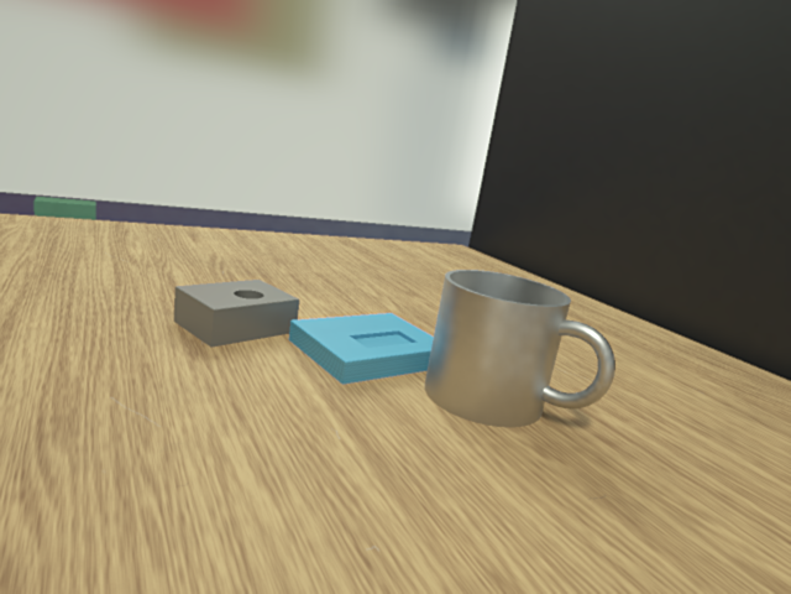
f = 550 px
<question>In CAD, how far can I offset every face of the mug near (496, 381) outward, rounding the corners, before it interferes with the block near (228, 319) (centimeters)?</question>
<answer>12</answer>
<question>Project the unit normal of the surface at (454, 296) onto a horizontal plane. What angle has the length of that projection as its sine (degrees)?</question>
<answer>90</answer>
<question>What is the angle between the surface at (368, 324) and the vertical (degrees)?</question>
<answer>90</answer>
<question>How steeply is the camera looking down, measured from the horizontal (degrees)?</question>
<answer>15</answer>
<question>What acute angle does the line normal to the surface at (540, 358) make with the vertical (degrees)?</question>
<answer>90</answer>
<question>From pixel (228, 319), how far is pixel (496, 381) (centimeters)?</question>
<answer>19</answer>
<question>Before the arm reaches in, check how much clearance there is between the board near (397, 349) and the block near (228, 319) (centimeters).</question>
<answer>1</answer>
